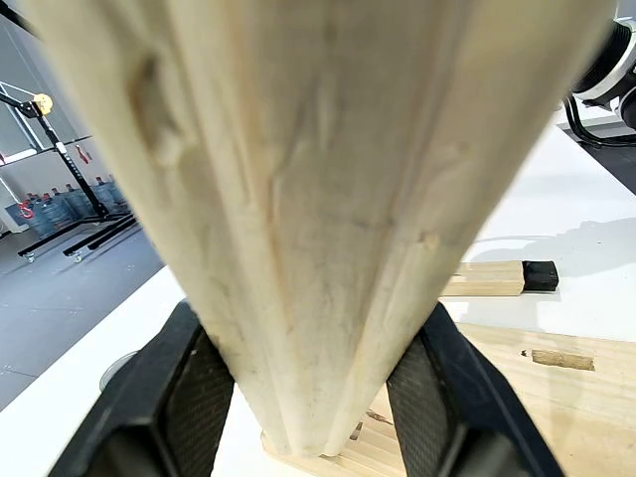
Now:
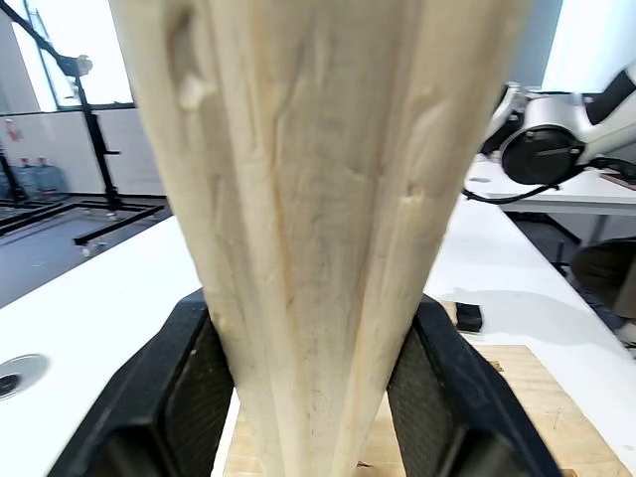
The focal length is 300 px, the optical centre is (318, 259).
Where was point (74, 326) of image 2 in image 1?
hidden
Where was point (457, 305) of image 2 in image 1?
[525, 264]
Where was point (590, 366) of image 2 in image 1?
out of view
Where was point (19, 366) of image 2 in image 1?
hidden
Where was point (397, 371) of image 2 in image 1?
on the gripper
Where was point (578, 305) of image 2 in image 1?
out of view
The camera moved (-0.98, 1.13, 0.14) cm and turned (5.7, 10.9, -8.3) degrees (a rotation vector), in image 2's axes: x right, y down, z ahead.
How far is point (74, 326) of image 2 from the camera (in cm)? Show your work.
Match in image 1: hidden, so can't triangulate
Estimated depth ≈ 33.7 cm
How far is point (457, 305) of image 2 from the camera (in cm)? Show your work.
Match in image 1: (525, 264)
Lens distortion: small
Corrected for the turn = (525, 264) rotated by (-5.7, -10.9, 8.3) degrees = (447, 315)
Disparity in x = 447 − 457 = -10 px
Pixels from centre = 447 − 318 = 129 px
Depth = (focal length × move right − pixels from centre × move ahead) / disparity = (300 × (-0.98) − 129 × 0.14) / (-10) = (-294 − 18.06) / (-10) = -312.06 / (-10) = 31.2 cm
